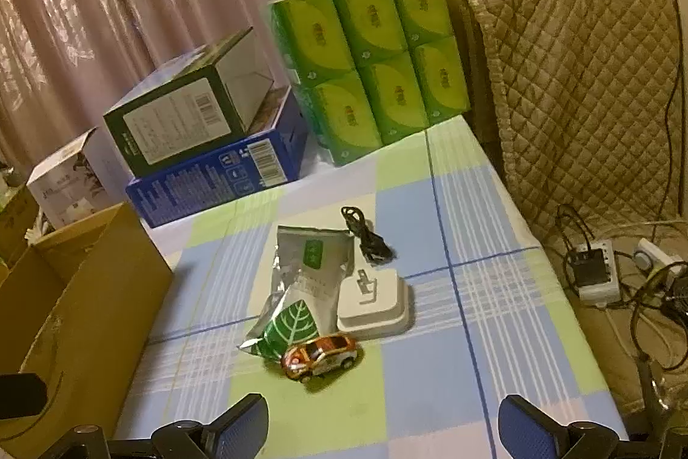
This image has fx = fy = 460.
**Question:** Which direction, right or left, would you tug the open cardboard box near [82, 311] to get it farther from the middle of the image?
**Answer:** left

**Question:** Once the photo is flipped left to right, which side of the frame holds the open cardboard box near [82, 311], left or right?
**Answer:** right

